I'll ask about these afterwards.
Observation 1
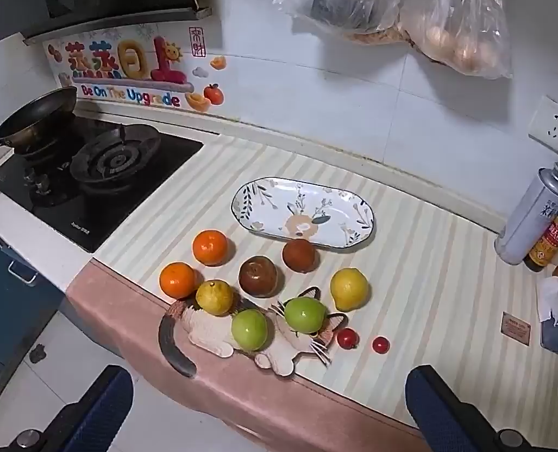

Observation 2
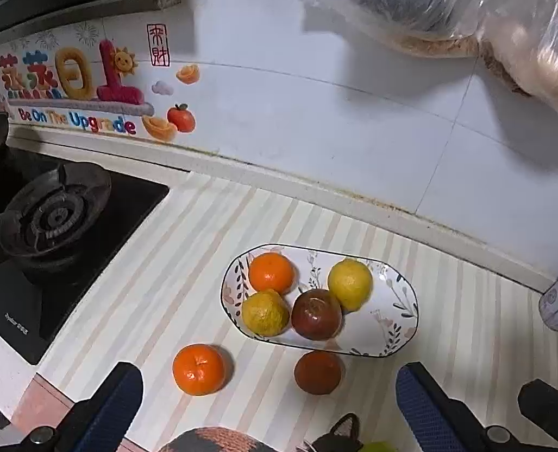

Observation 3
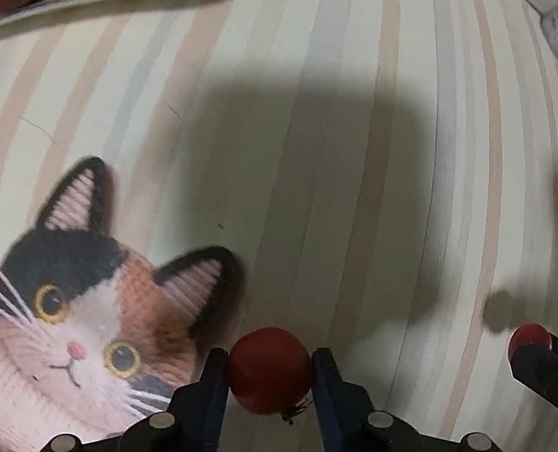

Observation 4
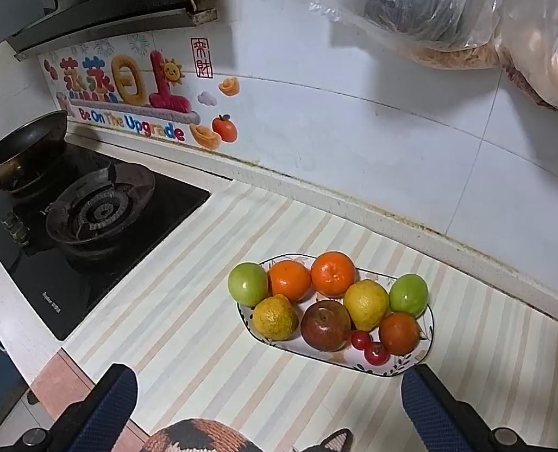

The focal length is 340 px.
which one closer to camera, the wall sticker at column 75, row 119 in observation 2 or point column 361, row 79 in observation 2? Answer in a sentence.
Pretty sure it's point column 361, row 79 in observation 2.

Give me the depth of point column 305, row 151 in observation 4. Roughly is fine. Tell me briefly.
Somewhere near 56 cm.

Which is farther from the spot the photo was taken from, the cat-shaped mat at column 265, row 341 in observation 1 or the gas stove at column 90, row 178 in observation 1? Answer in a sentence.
The gas stove is further away.

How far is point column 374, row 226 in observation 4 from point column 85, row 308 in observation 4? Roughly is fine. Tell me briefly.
Estimated: 51 cm.

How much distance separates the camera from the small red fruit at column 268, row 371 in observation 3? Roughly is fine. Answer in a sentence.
It's roughly 10 cm from the lens.

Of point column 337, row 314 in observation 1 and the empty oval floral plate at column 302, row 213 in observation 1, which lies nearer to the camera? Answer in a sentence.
Point column 337, row 314 in observation 1 is the nearer one.

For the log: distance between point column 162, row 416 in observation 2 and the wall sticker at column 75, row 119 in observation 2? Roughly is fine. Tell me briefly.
roughly 69 cm

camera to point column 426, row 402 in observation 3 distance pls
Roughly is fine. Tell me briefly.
Maybe 14 cm.

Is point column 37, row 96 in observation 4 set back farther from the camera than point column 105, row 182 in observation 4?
yes

